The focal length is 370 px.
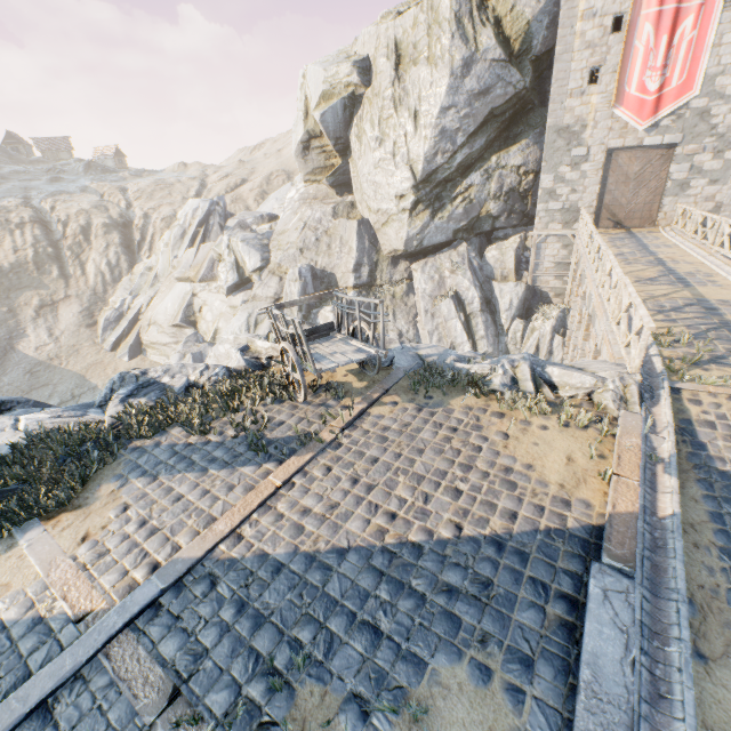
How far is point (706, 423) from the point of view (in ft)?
19.1

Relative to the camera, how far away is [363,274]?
26.4 m

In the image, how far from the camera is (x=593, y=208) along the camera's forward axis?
20.4 metres

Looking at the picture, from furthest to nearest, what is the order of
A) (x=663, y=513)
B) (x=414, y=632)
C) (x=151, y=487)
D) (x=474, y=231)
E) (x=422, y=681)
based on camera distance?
(x=474, y=231)
(x=151, y=487)
(x=663, y=513)
(x=414, y=632)
(x=422, y=681)

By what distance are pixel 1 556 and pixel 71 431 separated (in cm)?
218

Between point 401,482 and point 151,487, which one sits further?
point 151,487

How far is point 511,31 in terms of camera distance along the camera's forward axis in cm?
2019

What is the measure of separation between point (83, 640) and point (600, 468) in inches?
245

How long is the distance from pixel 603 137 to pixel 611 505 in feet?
72.2

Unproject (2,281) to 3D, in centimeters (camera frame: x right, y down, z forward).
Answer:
(-3411, -790, 3438)

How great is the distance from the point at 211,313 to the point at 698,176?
31.7m

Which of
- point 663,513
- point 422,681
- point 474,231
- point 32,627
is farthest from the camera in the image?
point 474,231

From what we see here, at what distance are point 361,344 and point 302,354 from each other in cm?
128

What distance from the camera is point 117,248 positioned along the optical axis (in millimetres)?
39750

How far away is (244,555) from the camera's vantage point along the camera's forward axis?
14.0ft

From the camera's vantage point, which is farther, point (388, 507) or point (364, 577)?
point (388, 507)

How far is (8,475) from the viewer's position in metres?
5.32

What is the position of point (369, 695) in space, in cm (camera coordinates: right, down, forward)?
(3, 272, 302)

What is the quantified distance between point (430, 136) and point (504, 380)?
795 inches

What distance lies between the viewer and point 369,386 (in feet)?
24.5

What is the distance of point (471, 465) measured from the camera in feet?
17.2

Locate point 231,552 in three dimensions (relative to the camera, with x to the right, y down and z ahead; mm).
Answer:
(-1582, 2201, 4309)

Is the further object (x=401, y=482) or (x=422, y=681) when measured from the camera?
(x=401, y=482)
